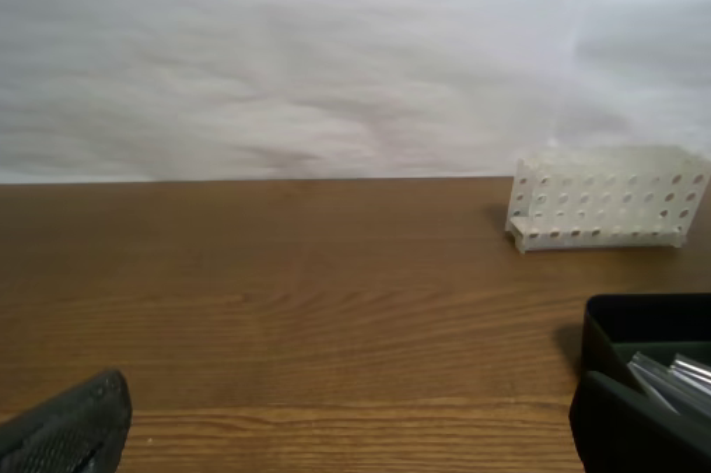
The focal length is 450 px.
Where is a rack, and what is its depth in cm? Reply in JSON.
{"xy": [610, 196], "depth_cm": 44.7}
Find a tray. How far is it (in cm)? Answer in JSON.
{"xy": [693, 322], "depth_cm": 34.3}
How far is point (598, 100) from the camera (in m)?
0.593
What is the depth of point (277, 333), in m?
0.367
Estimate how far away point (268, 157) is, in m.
0.620
